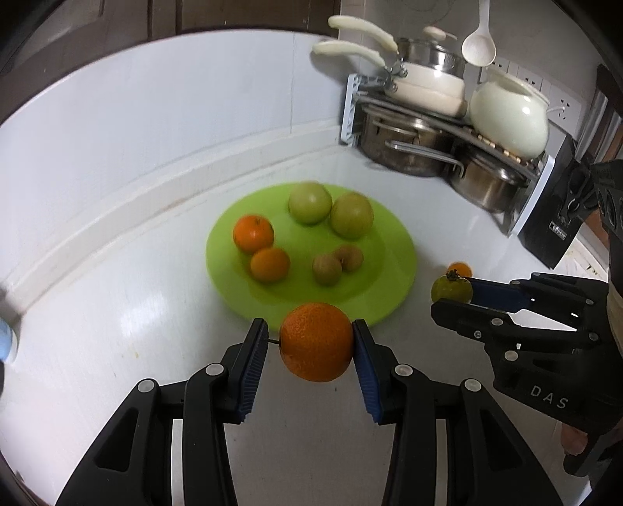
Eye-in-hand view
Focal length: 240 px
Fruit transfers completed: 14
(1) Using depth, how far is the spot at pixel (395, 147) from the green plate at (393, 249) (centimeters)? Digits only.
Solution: 19.3
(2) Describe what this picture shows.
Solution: A black gripper holds an orange in front of a green plate of round fruit on a white counter, with pots and pans on a rack behind and another gripper at the right.
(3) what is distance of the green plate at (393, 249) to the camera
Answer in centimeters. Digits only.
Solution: 25.3
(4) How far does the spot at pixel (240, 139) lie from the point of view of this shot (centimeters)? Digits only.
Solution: 34.6
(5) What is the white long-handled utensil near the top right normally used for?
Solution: Stirring or serving food
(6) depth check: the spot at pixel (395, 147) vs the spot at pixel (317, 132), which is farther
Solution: spot at pixel (317, 132)
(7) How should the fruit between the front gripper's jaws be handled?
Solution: Hold it firmly enough that it doesn't slip, but gently enough not to squash it.
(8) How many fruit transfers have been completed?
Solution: 14 fruit transfers have been completed.
